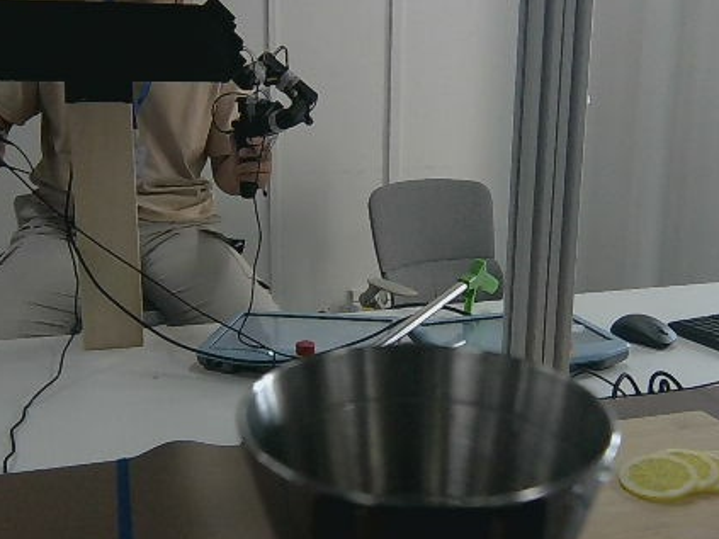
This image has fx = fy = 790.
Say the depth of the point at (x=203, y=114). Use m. The depth is 1.710 m.
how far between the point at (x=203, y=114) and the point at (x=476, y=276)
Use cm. Looks like 72.7 cm.
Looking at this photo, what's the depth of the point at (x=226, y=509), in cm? 62.5 cm or so.
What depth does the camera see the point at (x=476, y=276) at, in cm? Looks like 138.2 cm.
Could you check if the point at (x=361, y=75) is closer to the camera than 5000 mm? yes
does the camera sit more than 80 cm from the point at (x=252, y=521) no
